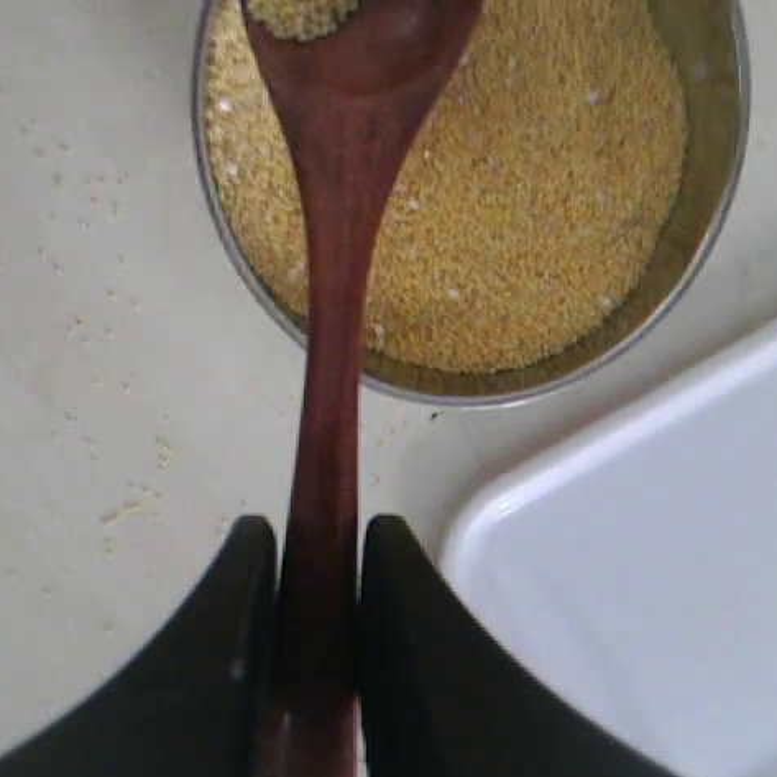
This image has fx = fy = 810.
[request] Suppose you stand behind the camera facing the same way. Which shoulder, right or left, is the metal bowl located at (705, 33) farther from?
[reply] left
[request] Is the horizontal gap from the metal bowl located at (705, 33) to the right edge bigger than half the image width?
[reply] no
